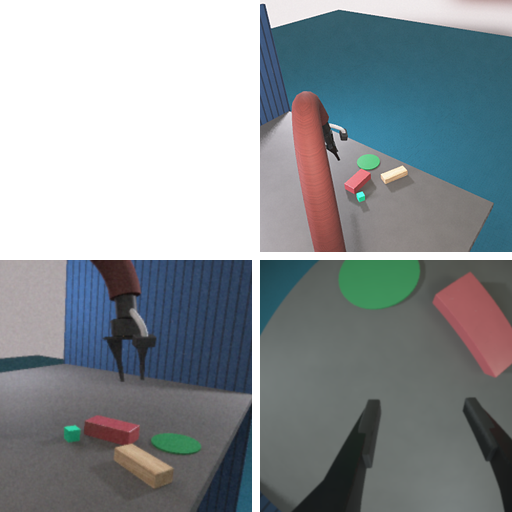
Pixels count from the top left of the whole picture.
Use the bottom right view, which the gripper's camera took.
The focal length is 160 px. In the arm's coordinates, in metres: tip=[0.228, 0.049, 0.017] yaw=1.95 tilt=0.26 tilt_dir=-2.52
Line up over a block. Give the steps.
Block: at (479, 324)
Spot straight below the gripper: (418, 375)
Error right in the image ≈ 0.061 m
Error up in the image ≈ 0.056 m
Image right, in the arm's axes = (cos(yaw), sin(yaw)) = (cos(1.95), sin(1.95)) = (-0.370, 0.929)
Image up, in the arm's axes = (-sin(yaw), cos(yaw)) = (-0.929, -0.370)
Move = error right × image right + error up × image up = 0.061 × (-0.370, 0.929) + 0.056 × (-0.929, -0.370) = (-0.075, 0.036) m
New position = tip + move = (0.228, 0.049) + (-0.075, 0.036) = (0.153, 0.085) m
Distance to move = √((-0.075)² + 0.036²) = 0.083 m
Already lined up (within 0.02 m)? 0.083 ≥ 0.02, so no
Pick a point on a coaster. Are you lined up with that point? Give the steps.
Coaster: at (378, 275)
Spot straight below the gripper: (418, 375)
Error right in the image ≈ -0.043 m
Error up in the image ≈ 0.122 m
Image right, in the arm's axes = (cos(yaw), sin(yaw)) = (cos(1.95), sin(1.95)) = (-0.370, 0.929)
Image up, in the arm's axes = (-sin(yaw), cos(yaw)) = (-0.929, -0.370)
Move = error right × image right + error up × image up = -0.043 × (-0.370, 0.929) + 0.122 × (-0.929, -0.370) = (-0.097, -0.085) m
New position = tip + move = (0.228, 0.049) + (-0.097, -0.085) = (0.131, -0.036) m
Distance to move = √((-0.097)² + (-0.085)²) = 0.129 m
Lined up (within 0.02 m)? 0.129 ≥ 0.02, so no
